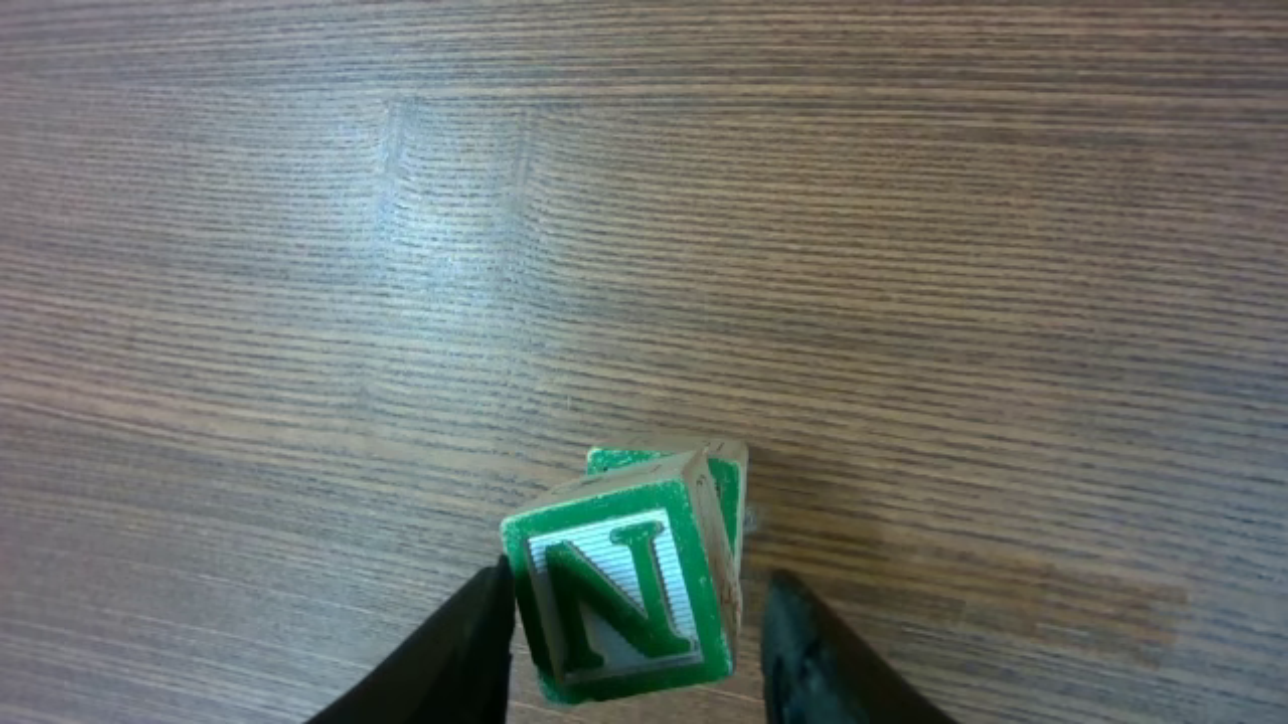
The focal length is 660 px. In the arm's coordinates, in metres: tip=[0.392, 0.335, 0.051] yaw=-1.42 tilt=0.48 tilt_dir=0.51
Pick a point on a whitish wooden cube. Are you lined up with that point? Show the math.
Whitish wooden cube: pixel (628, 594)
Where the gripper would land: (636, 599)
Gap right in the image ≈ -0.001 m
Gap up in the image ≈ 0.002 m
Image right, in the arm's axes = (cos(yaw), sin(yaw)) = (cos(-1.42), sin(-1.42)) = (0.150, -0.989)
Image up, in the arm's axes = (-sin(yaw), cos(yaw)) = (0.989, 0.150)
Move = gap right * image right + gap up * image up = -0.001 * (0.150, -0.989) + 0.002 * (0.989, 0.150) = (0.002, 0.001) m
Target = tip + move = (0.392, 0.335) + (0.002, 0.001) = (0.394, 0.336) m
Distance to move = sqrt(0.002^2 + 0.001^2) = 0.002 m
Lined up (within 0.02 m)? 0.002 < 0.02, so yes
